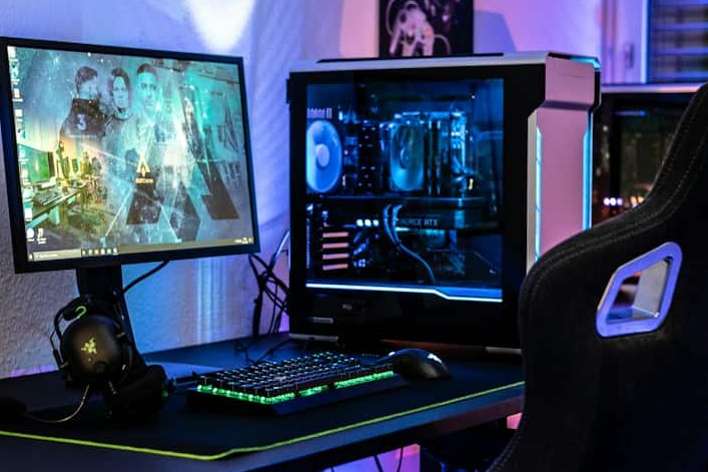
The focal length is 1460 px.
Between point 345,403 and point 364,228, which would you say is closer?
point 345,403

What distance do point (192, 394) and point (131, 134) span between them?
1.68 ft

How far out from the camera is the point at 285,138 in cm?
297

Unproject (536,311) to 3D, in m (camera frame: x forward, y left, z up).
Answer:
(1.38, -0.17, -0.07)

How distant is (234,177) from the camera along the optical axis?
243cm

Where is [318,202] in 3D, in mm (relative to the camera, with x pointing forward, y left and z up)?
(2610, 63, 59)

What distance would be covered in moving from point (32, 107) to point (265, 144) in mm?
930

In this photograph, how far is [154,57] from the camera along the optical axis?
2250mm

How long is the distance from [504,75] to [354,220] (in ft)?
1.24

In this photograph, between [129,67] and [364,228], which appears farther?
[364,228]

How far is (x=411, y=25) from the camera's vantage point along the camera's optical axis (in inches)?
134

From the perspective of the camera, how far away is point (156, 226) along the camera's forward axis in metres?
2.25

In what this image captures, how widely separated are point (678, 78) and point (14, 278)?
261cm

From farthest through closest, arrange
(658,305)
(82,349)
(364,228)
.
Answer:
(364,228) > (82,349) > (658,305)

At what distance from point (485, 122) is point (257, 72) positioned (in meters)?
0.58

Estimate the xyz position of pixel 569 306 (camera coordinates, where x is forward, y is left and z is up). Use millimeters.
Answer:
(1373, -202, -66)

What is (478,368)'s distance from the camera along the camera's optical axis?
2.29 meters

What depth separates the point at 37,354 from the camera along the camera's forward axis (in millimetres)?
2369

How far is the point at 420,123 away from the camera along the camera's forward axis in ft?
8.37

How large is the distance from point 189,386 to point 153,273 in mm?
486

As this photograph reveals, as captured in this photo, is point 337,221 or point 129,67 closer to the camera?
point 129,67

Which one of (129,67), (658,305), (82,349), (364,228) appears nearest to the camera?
(658,305)

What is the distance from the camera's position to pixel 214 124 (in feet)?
7.80
